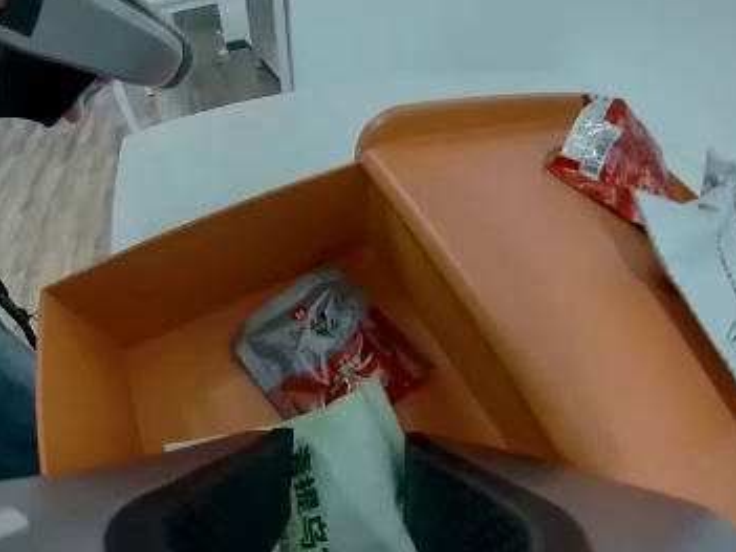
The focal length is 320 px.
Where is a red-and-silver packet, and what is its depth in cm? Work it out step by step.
Pixel: (319, 341)
Endpoints: (269, 399), (380, 313)
Span in the image = √((380 − 269)² + (399 − 313)²) = 140 px
True span ≈ 5.9 cm
Depth = focal length × true span ÷ span in the image = 320 × 5.9 ÷ 140 = 13.5 cm
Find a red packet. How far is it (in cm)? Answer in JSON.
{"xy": [609, 147], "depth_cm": 10.0}
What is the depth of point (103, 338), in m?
0.114
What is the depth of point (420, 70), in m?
0.715
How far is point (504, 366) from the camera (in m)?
0.075
